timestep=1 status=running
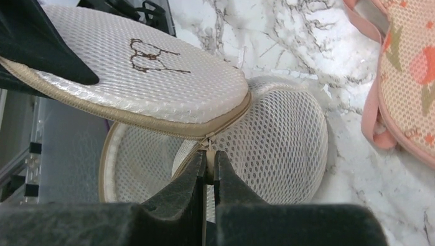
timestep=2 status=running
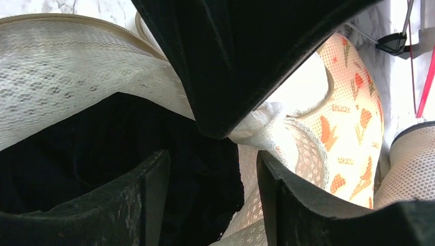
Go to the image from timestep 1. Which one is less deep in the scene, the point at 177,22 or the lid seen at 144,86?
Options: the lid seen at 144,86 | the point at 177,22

the lid seen at 144,86

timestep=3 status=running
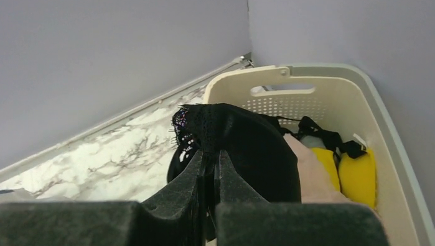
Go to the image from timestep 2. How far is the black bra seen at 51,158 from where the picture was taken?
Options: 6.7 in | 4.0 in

6.7 in

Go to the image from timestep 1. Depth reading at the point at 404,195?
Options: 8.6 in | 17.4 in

8.6 in

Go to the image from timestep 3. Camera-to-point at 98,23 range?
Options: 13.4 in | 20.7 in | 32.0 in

20.7 in

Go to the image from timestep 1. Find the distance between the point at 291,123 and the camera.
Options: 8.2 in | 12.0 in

8.2 in

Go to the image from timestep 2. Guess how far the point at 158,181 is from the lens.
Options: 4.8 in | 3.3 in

4.8 in

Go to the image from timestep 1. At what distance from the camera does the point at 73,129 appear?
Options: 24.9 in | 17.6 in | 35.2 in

24.9 in

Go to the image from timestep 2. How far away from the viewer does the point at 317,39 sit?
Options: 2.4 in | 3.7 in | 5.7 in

2.4 in

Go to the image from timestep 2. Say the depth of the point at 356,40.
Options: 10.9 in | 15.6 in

15.6 in

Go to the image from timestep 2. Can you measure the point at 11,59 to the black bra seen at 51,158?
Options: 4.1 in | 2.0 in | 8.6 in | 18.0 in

4.1 in

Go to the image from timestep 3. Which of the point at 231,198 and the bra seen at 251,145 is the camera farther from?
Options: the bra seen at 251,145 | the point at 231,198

the bra seen at 251,145

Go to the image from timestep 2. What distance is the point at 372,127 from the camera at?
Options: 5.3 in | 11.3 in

11.3 in

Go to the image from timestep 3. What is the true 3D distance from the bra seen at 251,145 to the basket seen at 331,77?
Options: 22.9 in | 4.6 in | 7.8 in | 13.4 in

13.4 in

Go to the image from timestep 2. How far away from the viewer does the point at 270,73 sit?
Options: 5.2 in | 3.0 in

3.0 in

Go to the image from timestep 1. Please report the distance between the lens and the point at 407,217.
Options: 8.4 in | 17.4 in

8.4 in

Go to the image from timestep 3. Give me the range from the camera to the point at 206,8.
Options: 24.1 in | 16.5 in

24.1 in

